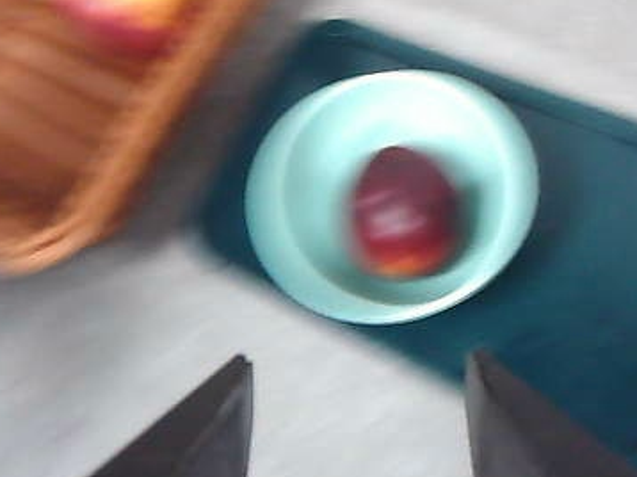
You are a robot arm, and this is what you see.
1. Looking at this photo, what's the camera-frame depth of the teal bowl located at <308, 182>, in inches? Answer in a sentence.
The teal bowl located at <308, 182> sits 15.3in from the camera.
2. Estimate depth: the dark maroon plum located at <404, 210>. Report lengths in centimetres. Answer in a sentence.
Along the camera's viewing axis, the dark maroon plum located at <404, 210> is 34.9cm out.
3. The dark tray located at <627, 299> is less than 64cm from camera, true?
yes
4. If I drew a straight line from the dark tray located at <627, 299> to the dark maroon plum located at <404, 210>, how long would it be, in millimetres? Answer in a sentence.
Between the dark tray located at <627, 299> and the dark maroon plum located at <404, 210>, the distance is 115mm.
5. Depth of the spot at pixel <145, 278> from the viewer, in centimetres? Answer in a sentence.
From the lens, the spot at pixel <145, 278> is about 44.1cm away.
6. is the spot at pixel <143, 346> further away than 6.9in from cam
yes
